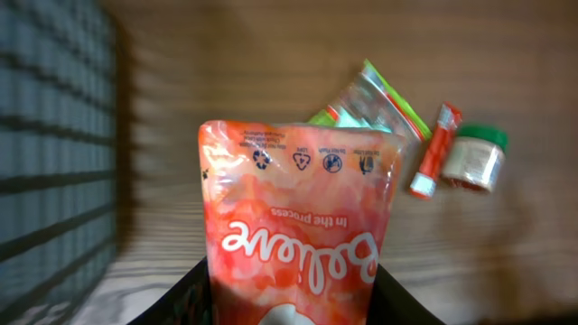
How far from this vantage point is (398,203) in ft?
1.443

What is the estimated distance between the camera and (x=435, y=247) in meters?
0.451

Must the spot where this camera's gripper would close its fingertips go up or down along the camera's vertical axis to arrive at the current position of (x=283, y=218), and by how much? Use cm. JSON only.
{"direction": "up", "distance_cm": 2.1}

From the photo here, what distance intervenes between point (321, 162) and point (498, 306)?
1.880ft

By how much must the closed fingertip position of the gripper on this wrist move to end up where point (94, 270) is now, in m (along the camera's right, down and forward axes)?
(-0.227, 0.091, 0.243)

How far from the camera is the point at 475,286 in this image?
0.464 m

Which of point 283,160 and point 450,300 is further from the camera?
point 450,300

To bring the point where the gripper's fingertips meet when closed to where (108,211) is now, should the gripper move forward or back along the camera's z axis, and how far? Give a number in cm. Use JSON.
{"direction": "forward", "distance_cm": 26.3}

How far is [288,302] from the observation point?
2.78 inches

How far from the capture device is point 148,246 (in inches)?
15.01

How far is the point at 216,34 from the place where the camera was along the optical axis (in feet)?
1.292

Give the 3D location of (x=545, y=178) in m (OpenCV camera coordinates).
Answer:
(0.428, 0.025, 0.485)

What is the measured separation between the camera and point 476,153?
1.302 ft

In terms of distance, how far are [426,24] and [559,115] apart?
28.0 centimetres

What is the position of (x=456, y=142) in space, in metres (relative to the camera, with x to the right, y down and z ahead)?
(0.244, -0.031, 0.428)

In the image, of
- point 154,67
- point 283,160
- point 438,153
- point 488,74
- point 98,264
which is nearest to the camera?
point 283,160

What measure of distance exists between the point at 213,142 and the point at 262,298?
1.56 inches

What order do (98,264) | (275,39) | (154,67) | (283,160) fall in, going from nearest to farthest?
(283,160)
(98,264)
(154,67)
(275,39)

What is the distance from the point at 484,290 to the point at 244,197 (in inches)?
21.60

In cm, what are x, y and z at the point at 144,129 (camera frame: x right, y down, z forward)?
(-18.8, -4.4, 37.9)

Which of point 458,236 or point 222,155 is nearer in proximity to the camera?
point 222,155

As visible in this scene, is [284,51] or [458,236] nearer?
[284,51]

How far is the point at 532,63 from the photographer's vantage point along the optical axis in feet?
1.570

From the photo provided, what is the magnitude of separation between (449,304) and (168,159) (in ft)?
1.557

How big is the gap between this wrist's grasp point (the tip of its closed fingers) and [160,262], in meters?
0.349

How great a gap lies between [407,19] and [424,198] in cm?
27.2

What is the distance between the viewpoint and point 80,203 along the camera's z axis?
30.9 centimetres
